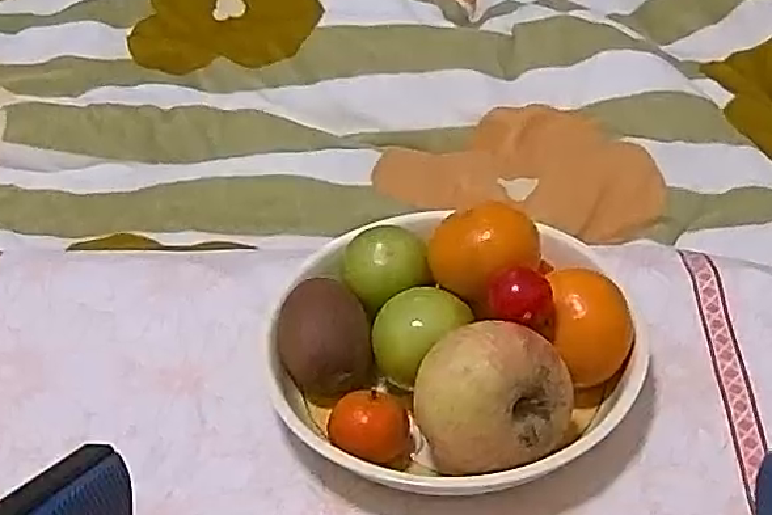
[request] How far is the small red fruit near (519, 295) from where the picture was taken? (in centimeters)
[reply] 46.4 cm
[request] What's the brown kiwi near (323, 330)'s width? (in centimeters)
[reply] 4.8 cm
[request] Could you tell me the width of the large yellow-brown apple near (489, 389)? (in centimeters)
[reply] 7.3 cm
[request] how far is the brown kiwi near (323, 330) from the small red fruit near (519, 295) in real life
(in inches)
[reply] 4.0 in
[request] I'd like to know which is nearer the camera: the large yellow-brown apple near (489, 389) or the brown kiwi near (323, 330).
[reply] the large yellow-brown apple
